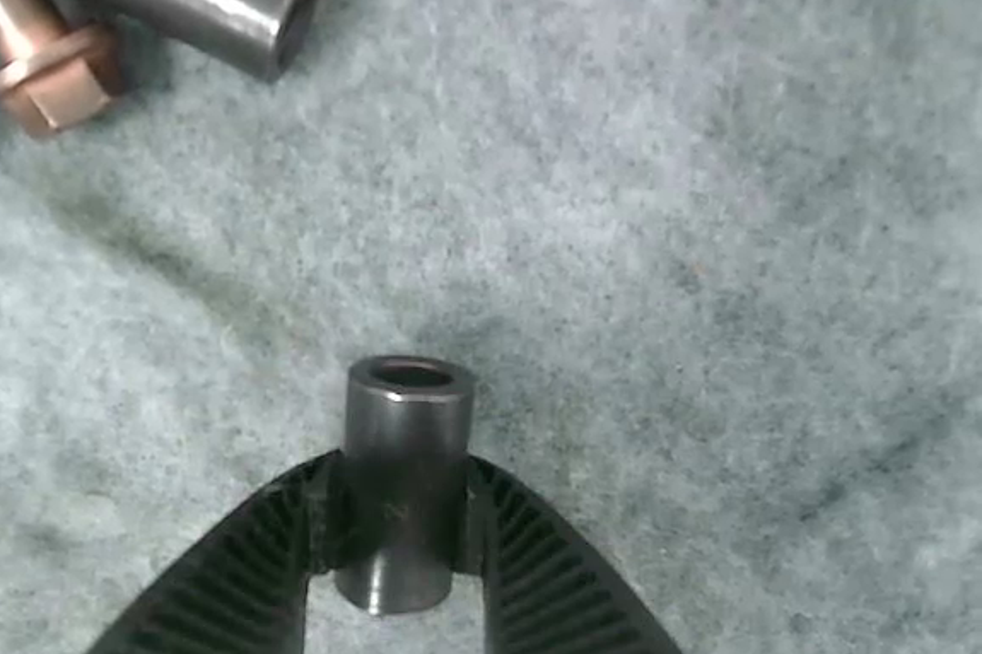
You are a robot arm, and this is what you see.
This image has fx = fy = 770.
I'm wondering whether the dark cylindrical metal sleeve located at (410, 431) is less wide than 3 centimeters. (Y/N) Y
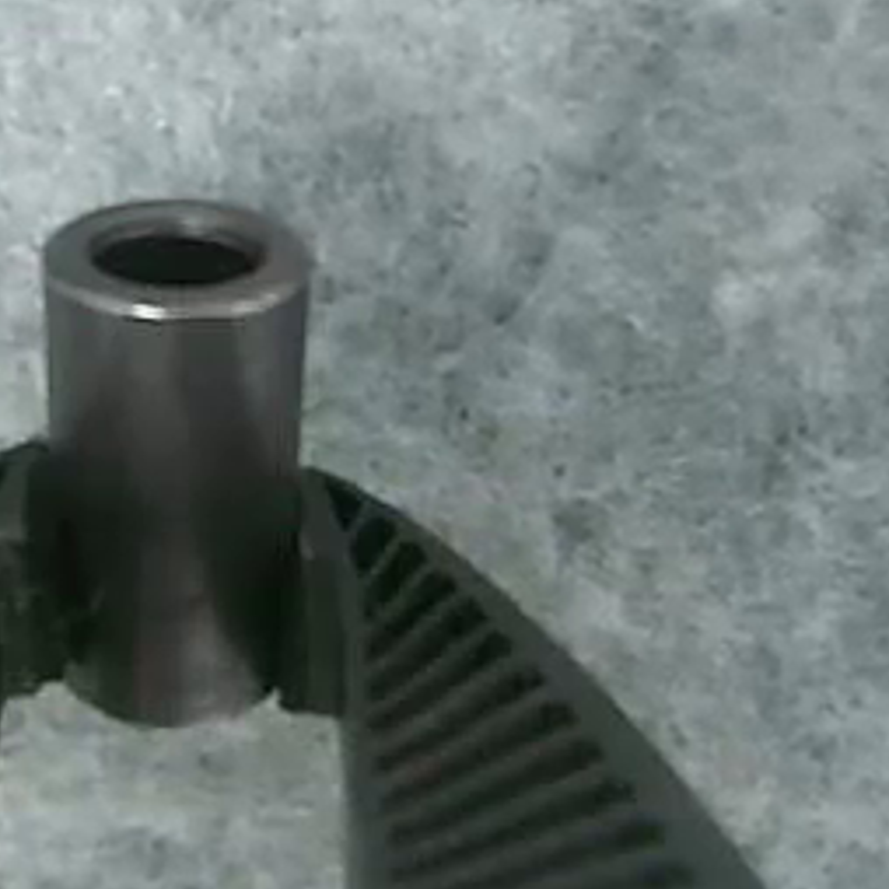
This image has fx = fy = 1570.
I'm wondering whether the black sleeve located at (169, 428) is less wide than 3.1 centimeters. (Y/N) Y
